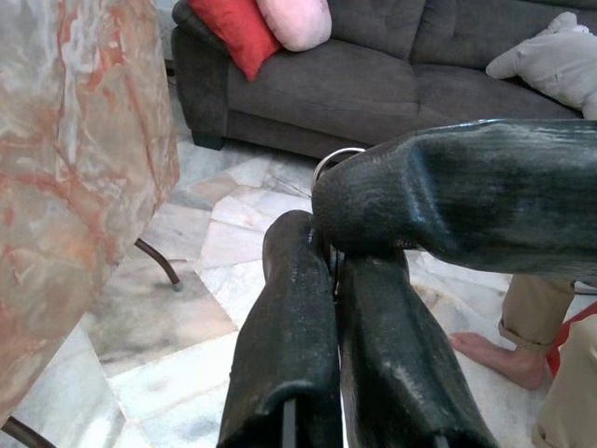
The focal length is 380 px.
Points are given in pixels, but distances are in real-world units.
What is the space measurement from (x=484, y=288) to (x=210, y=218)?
2.950 ft

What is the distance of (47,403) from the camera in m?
0.765

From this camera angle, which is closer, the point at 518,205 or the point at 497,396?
the point at 518,205

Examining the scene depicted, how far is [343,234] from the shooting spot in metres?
0.072

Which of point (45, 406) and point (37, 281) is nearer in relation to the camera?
point (37, 281)

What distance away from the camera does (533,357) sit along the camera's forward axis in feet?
3.027

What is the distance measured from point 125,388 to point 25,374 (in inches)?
10.70

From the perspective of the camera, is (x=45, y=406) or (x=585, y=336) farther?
(x=45, y=406)

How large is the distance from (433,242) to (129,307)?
101.3 centimetres

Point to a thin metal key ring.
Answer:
(337, 153)

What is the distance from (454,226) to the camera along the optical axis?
65 mm

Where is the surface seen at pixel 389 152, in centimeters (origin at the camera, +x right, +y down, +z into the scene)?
(1.6, -1.3, 6.9)

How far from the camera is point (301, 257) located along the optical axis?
0.250ft

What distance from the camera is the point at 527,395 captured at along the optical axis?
0.921m

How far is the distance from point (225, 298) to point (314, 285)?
984 millimetres

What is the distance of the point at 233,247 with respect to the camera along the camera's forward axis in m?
1.159

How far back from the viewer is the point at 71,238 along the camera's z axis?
0.629m

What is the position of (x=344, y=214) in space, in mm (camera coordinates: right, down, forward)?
(8, -2, 70)
